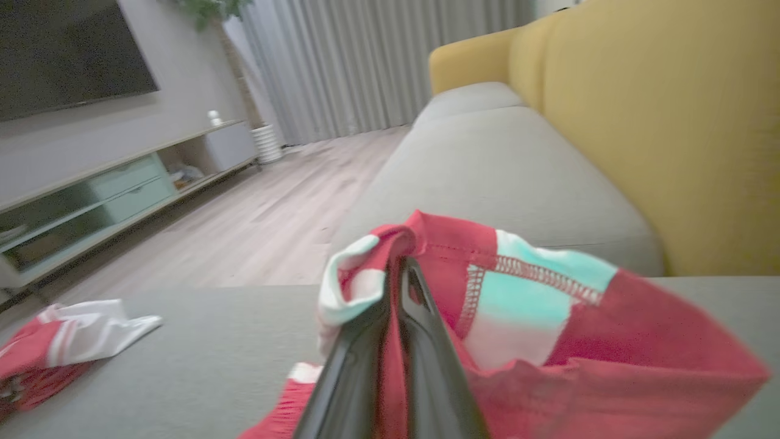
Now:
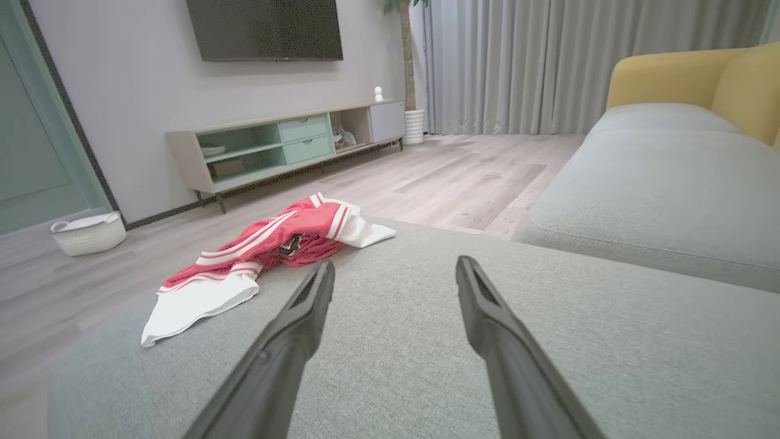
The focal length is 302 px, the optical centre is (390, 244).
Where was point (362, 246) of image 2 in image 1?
[114, 354]
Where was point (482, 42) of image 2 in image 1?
[312, 48]
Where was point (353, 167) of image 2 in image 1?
[207, 203]
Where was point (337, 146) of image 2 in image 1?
[180, 185]
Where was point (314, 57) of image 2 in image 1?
[119, 94]
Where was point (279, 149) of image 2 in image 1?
[100, 208]
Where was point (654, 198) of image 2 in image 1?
[426, 200]
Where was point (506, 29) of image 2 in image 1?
[331, 34]
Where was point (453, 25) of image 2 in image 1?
[278, 35]
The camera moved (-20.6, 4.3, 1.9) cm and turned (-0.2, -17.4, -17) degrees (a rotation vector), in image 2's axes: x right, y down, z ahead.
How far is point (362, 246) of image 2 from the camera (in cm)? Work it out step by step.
Match in image 1: (114, 354)
Lens distortion: too large to triangulate
Depth ≈ 43.7 cm
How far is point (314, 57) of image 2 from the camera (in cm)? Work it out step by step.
Match in image 1: (119, 94)
Lens distortion: too large to triangulate
Depth ≈ 243.9 cm
